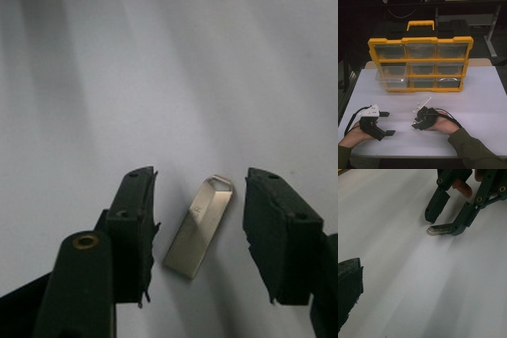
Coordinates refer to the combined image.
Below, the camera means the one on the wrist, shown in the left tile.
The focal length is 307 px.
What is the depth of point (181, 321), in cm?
10.2
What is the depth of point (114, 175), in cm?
12.6
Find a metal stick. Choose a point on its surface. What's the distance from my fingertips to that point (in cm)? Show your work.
Where the fingertips would meet: pixel (193, 186), depth ≈ 11.2 cm
Metal stick: pixel (199, 224), depth ≈ 11.2 cm
Ahead = object depth - fingertip depth = 11.2 - 11.2 = 0.0 cm
Right of the fingertips ≈ 0.2 cm
Down from the fingertips ≈ 1.4 cm
Total distance = √(ahead² + right² + down²) = √(0.0² + 0.2² + 1.4²) = 1.4 cm
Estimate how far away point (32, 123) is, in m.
0.140
